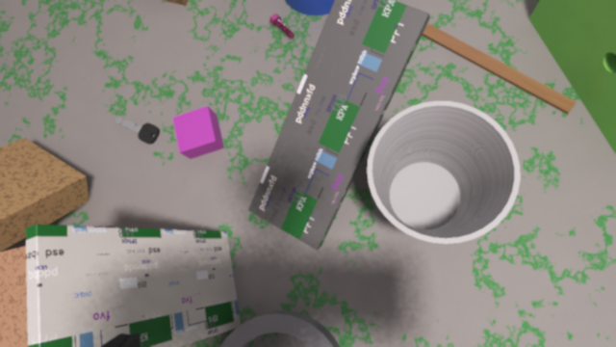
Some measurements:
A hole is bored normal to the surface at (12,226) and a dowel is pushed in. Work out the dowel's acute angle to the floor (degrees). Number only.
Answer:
0
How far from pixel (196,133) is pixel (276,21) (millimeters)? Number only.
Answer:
130
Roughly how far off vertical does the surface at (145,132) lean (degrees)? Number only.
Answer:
90
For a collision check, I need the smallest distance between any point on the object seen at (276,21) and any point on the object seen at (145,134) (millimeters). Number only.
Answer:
145
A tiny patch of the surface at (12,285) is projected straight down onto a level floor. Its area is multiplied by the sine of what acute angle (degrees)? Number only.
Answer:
90
